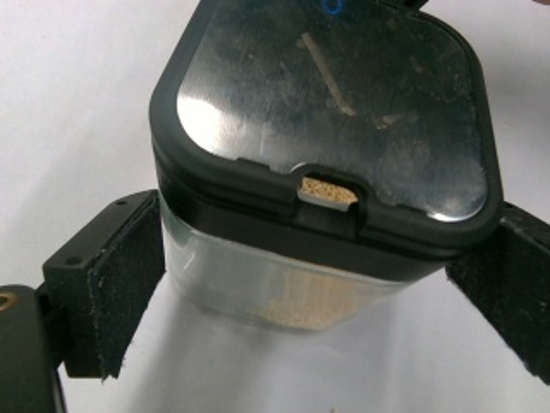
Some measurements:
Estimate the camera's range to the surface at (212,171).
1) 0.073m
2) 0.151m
1) 0.073m
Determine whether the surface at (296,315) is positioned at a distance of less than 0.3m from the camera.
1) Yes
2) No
1) Yes
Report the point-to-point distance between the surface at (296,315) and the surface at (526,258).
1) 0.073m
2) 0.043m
1) 0.073m
